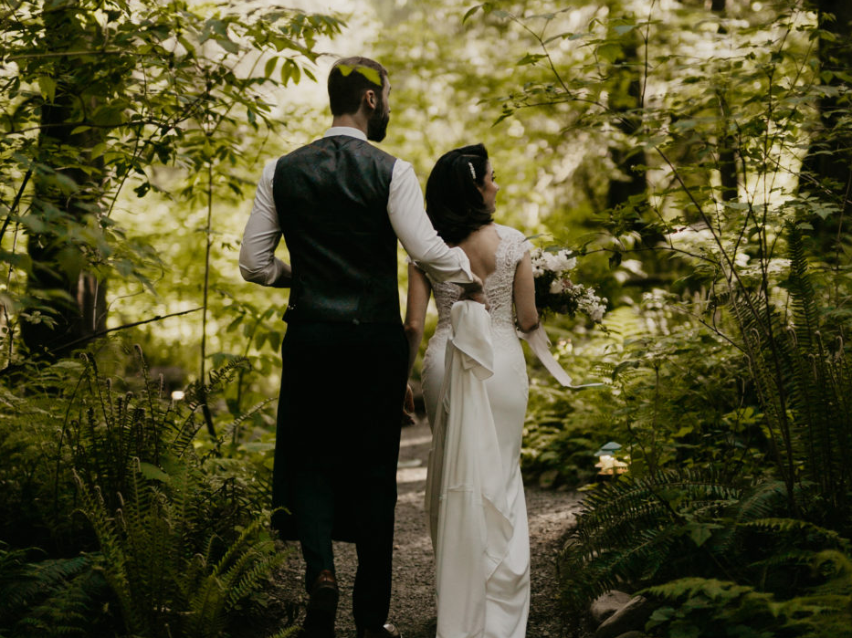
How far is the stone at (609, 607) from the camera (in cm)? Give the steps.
Edge pixels: (592, 618), (627, 593)
Actual size ≈ 21.4 cm
Size in the image = √((627 - 592)² + (618 - 593)²) = 43 px
Focal length ≈ 900 px
Distance from the camera = focal length · actual size / size in the image = 900 · 21.4 / 43 = 447.9 cm
